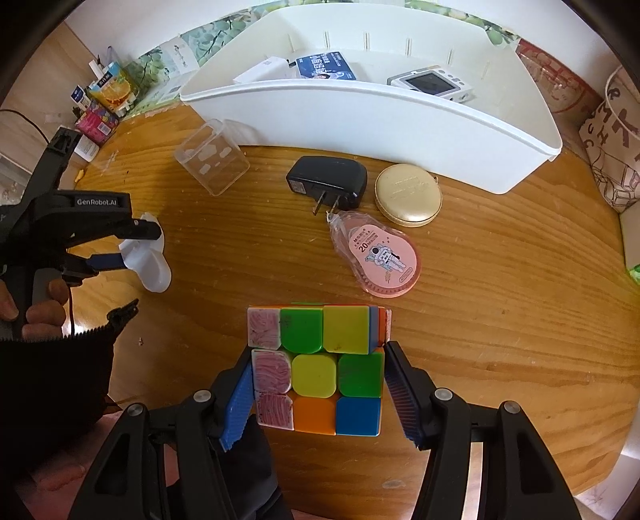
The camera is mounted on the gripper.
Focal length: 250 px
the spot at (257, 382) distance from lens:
9.5 centimeters
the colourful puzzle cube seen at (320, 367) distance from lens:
9.1 centimeters
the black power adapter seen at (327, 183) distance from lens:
16.9 centimeters
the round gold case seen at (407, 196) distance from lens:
16.8 centimeters
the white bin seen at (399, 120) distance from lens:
13.4 centimeters
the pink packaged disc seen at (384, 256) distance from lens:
16.1 centimeters
